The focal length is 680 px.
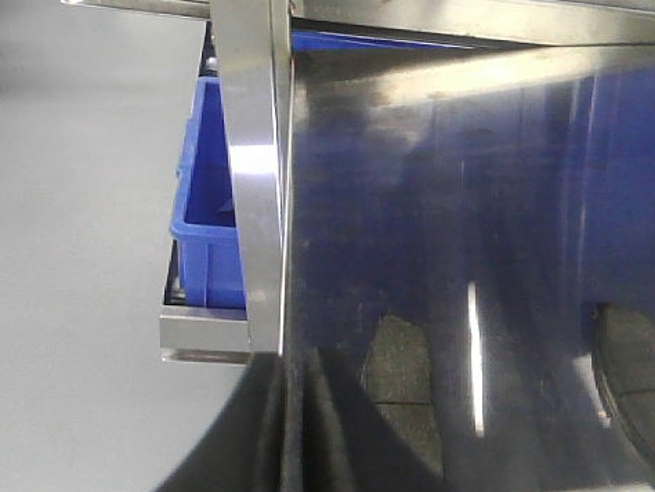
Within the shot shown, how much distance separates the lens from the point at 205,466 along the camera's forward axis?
81mm

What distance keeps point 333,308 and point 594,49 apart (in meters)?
0.360

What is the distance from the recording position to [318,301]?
1.257ft

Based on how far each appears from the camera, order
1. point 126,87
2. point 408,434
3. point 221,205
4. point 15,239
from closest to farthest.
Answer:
point 408,434 < point 221,205 < point 15,239 < point 126,87

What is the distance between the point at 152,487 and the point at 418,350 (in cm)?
86.0

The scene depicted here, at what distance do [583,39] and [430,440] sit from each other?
1.351ft

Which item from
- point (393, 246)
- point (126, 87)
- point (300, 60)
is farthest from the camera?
point (126, 87)

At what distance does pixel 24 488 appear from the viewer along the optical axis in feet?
3.509

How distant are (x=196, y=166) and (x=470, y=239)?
22.16 inches

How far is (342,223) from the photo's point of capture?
428mm

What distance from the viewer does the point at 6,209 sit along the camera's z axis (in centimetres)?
150.9

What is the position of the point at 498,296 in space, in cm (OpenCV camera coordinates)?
(9.5, 2.8, 38.9)

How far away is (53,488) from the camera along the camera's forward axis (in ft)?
3.515

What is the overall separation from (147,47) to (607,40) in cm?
166.5

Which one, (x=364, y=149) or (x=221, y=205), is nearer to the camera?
(x=364, y=149)

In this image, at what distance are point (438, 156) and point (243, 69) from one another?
19.9 cm

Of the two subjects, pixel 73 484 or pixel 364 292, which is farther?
pixel 73 484

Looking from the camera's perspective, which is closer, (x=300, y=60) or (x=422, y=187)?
(x=422, y=187)

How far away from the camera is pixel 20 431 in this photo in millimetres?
1137

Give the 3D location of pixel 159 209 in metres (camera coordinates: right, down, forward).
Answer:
(-0.378, -0.083, 1.521)

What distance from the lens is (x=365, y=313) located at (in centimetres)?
37.7

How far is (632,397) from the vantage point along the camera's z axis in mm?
334

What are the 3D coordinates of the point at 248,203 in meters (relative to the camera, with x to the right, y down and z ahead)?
(-0.079, -0.042, 0.679)
